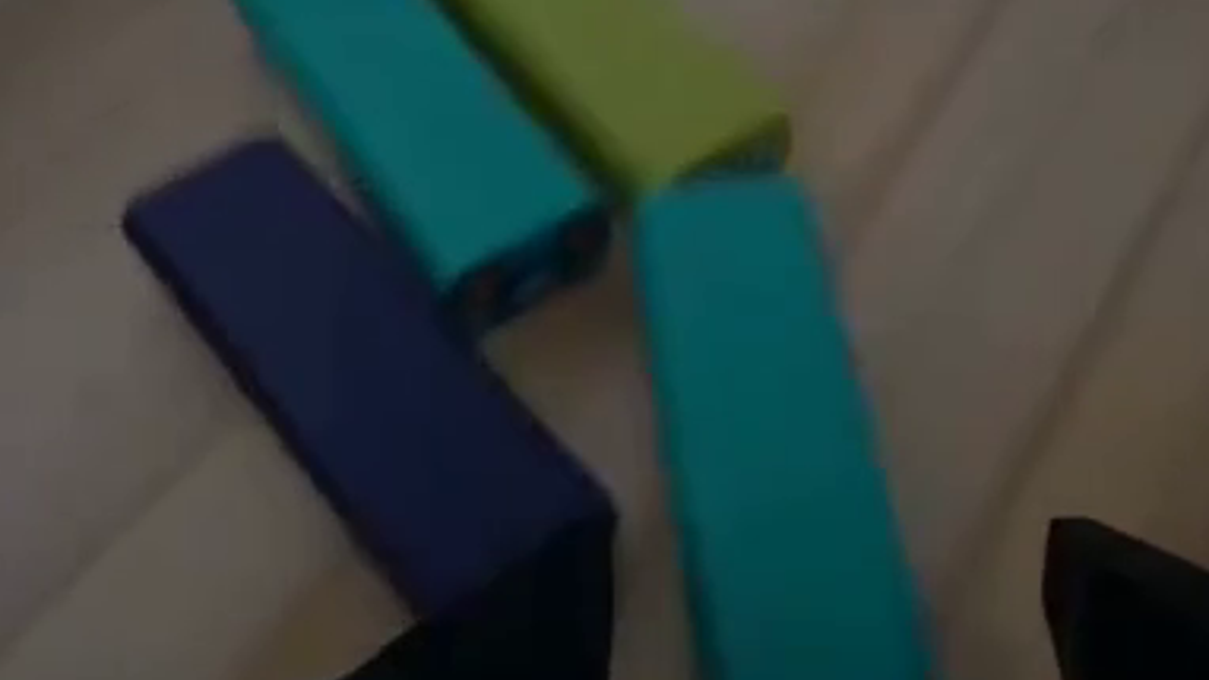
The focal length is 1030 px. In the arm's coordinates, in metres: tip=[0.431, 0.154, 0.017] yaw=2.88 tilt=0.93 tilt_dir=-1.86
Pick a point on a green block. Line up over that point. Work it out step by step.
Green block: pixel (666, 109)
Where the gripper would land: (834, 572)
Error right in the picture ≈ -0.020 m
Error up in the picture ≈ 0.068 m
Picture right, in the arm's axes = (cos(yaw), sin(yaw)) = (cos(2.88), sin(2.88)) = (-0.966, 0.259)
Picture up, in the arm's axes = (-sin(yaw), cos(yaw)) = (-0.259, -0.966)
Move = error right × picture right + error up × picture up = -0.020 × (-0.966, 0.259) + 0.068 × (-0.259, -0.966) = (0.002, -0.071) m
Goal = tip + move = (0.431, 0.154) + (0.002, -0.071) = (0.433, 0.083) m
Distance to move = √(0.002² + (-0.071)²) = 0.071 m
Lined up before moving (within 0.02 m)? 0.071 ≥ 0.02, so no
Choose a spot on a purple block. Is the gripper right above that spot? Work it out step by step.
Purple block: pixel (451, 479)
Where the gripper would land: (834, 572)
Error right in the picture ≈ -0.043 m
Error up in the picture ≈ 0.011 m
Picture right, in the arm's axes = (cos(yaw), sin(yaw)) = (cos(2.88), sin(2.88)) = (-0.966, 0.259)
Picture up, in the arm's axes = (-sin(yaw), cos(yaw)) = (-0.259, -0.966)
Move = error right × picture right + error up × picture up = -0.043 × (-0.966, 0.259) + 0.011 × (-0.259, -0.966) = (0.039, -0.022) m
Goal = tip + move = (0.431, 0.154) + (0.039, -0.022) = (0.470, 0.132) m
Distance to move = √(0.039² + (-0.022)²) = 0.045 m
Lined up (within 0.02 m)? 0.045 ≥ 0.02, so no
